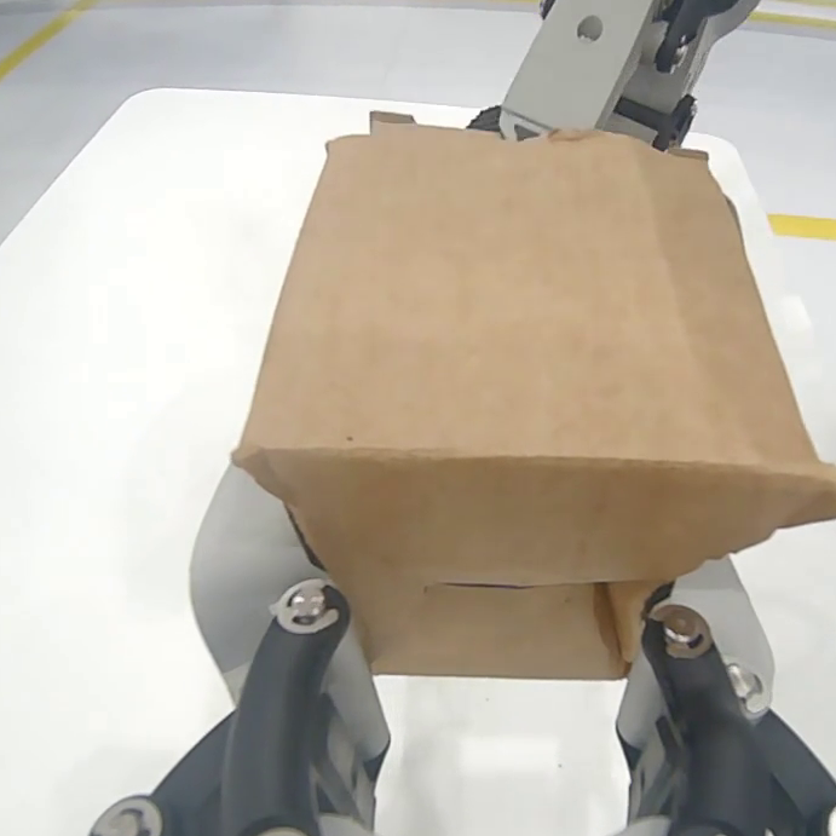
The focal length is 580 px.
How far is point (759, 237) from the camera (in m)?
0.475
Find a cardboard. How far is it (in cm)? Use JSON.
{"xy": [525, 392], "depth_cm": 7.7}
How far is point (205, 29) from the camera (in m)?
2.146
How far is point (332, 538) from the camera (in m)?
0.086
